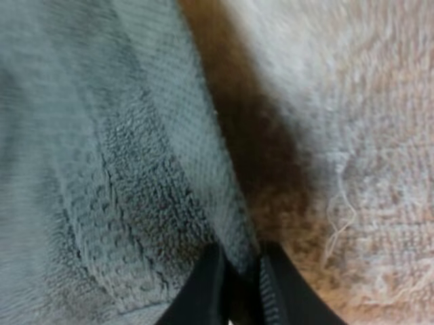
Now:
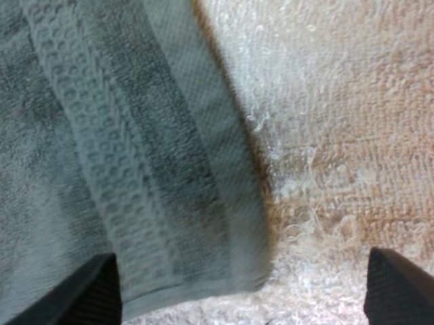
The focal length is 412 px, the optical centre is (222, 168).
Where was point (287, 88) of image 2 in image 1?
[315, 79]
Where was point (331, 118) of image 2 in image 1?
[370, 118]
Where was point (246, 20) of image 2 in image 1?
out of view
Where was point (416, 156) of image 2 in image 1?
out of view
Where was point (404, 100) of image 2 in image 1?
out of view
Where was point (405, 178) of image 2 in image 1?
out of view
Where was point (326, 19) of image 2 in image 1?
out of view
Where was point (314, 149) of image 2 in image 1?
[348, 156]
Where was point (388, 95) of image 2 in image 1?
out of view
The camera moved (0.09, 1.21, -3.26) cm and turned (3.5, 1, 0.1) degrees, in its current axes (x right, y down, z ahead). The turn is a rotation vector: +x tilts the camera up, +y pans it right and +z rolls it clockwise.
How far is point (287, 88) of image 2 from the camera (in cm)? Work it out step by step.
In image 1: (315, 79)
Lens distortion: small
Without the rotation = (315, 79) rotated by (-3.5, -1, -0.1) degrees = (306, 105)
Shift in x = 306 - 287 = 19 px
Pixels from centre = 306 - 222 = 84 px
Depth = (focal length × move right - pixels from centre × move ahead) / shift = (412 × 0.09 - 84 × (-3.26)) / 19 = (37.08 - (-273.84)) / 19 = 310.92 / 19 = 16.4 cm
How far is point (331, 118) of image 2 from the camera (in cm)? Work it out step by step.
In image 1: (370, 118)
Lens distortion: small
Without the rotation = (370, 118) rotated by (-3.5, -1, -0.1) degrees = (361, 143)
Shift in x = 361 - 331 = 30 px
Pixels from centre = 361 - 222 = 139 px
Depth = (focal length × move right - pixels from centre × move ahead) / shift = (412 × 0.09 - 139 × (-3.26)) / 30 = (37.08 - (-453.14)) / 30 = 490.22 / 30 = 16.3 cm
